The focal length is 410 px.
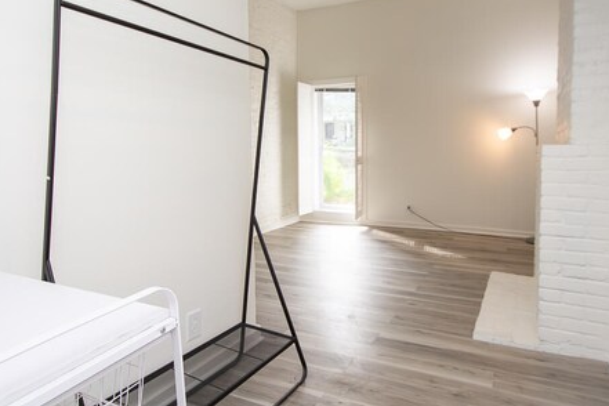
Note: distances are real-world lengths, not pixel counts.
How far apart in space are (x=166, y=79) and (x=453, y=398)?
1.92 m

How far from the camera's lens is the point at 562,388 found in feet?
6.44

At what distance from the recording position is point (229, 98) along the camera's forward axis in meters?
2.18

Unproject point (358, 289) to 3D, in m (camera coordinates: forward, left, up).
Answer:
(3.26, -0.42, -0.67)

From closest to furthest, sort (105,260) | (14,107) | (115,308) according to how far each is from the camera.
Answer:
(115,308) < (14,107) < (105,260)

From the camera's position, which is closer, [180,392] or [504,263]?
[180,392]

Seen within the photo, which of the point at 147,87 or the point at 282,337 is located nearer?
the point at 147,87

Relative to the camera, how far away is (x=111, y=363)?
808mm

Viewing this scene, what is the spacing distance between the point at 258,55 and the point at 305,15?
167cm

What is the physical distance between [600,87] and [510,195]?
2.87m

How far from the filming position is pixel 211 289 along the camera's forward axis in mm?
2162

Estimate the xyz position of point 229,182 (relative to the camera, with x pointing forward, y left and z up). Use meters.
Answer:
(2.23, 0.41, 0.11)

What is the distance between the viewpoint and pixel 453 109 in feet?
16.1

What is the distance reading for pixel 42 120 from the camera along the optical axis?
135 cm

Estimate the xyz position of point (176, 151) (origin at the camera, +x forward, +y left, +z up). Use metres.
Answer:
(1.88, 0.60, 0.24)

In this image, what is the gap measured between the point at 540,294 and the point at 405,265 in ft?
5.07

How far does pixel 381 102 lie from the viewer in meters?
5.34

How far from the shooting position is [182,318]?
6.47 ft

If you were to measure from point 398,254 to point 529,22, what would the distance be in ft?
9.77

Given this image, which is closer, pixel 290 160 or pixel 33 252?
pixel 33 252

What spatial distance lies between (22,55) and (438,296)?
2.86 metres

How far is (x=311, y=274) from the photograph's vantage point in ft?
12.0

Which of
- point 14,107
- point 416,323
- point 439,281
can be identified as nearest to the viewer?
point 14,107
